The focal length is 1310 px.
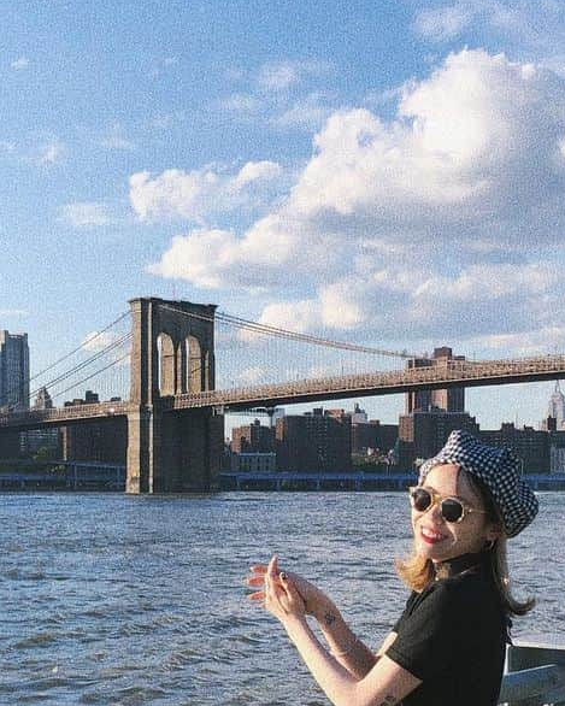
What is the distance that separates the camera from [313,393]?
56.8 m

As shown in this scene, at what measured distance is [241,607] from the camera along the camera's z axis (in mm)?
17662

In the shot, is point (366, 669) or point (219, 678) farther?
point (219, 678)

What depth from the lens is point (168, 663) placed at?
12.2 m

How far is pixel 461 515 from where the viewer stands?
1.85 metres

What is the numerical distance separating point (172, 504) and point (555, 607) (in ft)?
139

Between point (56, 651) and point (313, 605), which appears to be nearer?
point (313, 605)

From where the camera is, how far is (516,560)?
26727 millimetres

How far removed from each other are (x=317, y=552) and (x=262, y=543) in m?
3.74

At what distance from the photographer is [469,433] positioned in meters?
2.06

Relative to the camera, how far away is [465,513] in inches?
73.0

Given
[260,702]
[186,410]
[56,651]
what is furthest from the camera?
[186,410]

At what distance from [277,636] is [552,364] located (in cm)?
4053

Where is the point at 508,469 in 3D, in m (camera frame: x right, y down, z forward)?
(0.33, 0.17, 1.92)

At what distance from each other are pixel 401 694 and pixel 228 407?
61.7m

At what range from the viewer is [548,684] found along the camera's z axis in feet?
7.05

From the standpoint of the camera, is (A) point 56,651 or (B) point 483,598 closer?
(B) point 483,598

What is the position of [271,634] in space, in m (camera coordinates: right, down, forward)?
(-0.12, 3.22, 14.69)

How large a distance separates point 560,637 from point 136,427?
6700 centimetres

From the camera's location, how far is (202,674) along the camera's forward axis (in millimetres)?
11522

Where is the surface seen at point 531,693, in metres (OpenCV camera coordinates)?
(0.41, 0.56, 2.11)

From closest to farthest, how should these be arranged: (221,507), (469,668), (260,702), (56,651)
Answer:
1. (469,668)
2. (260,702)
3. (56,651)
4. (221,507)

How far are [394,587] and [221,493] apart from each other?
55101mm
